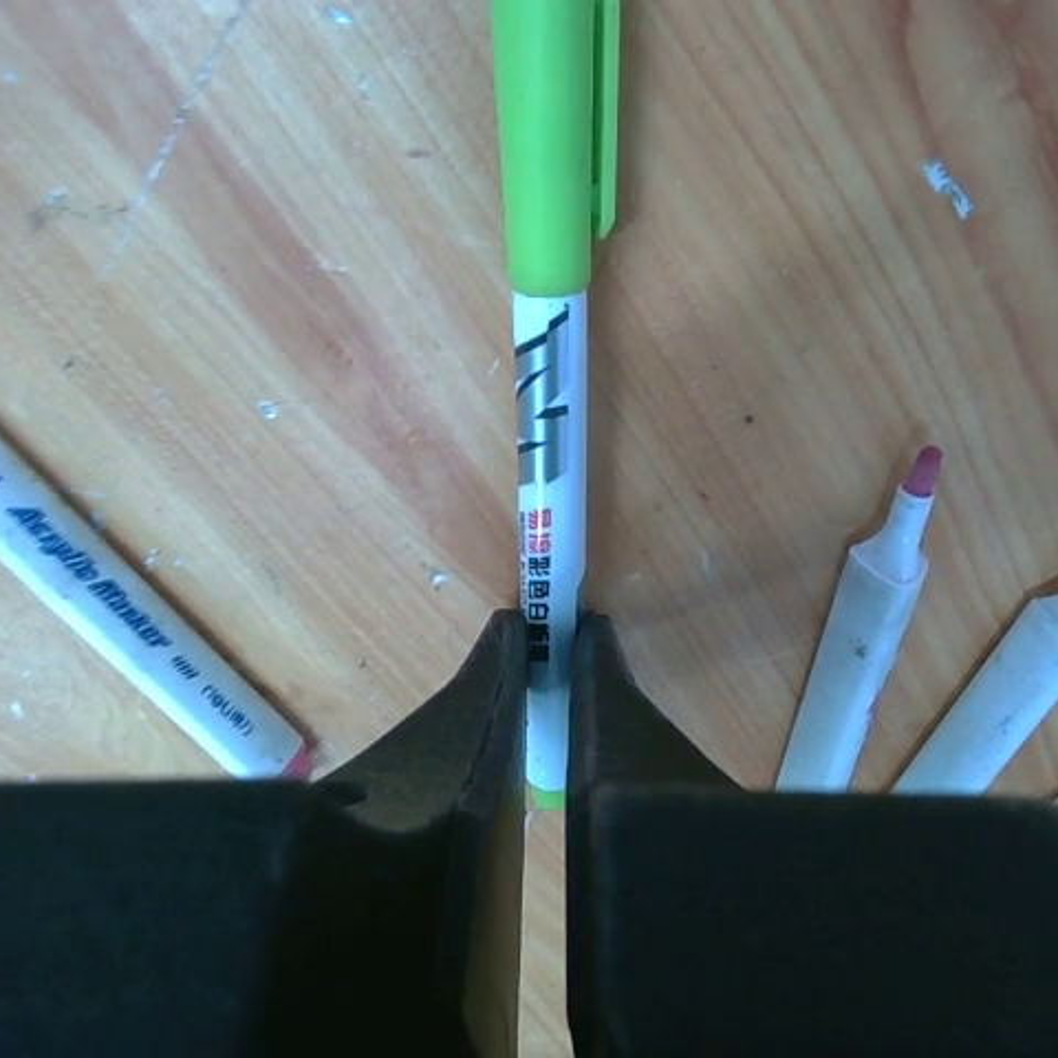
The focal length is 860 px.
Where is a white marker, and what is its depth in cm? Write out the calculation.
Location: (93, 585)
Opposite edges: (49, 605), (109, 544)
Apparent size = sqrt((109 - 49)^2 + (605 - 544)^2) = 86 px
Real size ≈ 1.3 cm
Depth = focal length * real size / apparent size = 860 * 1.3 / 86 = 13.0 cm
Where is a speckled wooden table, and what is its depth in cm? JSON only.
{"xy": [225, 265], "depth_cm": 12.2}
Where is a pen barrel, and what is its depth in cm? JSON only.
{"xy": [547, 474], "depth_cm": 12.2}
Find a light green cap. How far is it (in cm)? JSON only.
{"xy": [552, 133], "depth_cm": 9.9}
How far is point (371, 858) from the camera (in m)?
0.04
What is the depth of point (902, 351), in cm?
12.4
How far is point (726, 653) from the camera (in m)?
0.16
